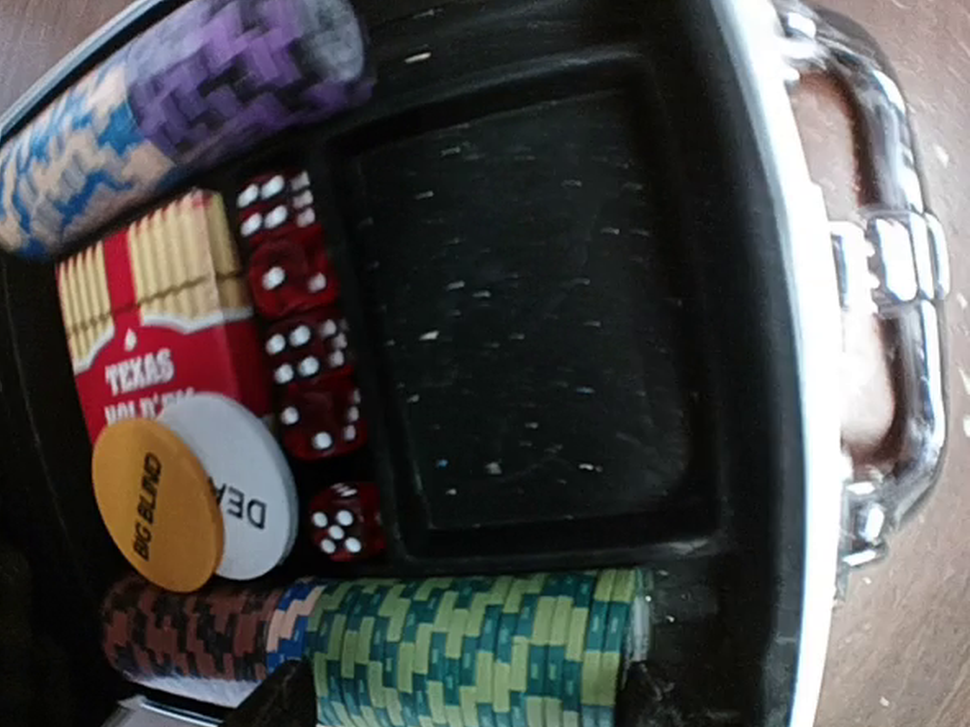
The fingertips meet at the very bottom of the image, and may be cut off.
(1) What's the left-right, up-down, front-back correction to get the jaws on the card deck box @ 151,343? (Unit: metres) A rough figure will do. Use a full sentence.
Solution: The hand-frame displacement from the fingertips to the card deck box @ 151,343 is 0.08 m left, 0.05 m up and 0.05 m forward.
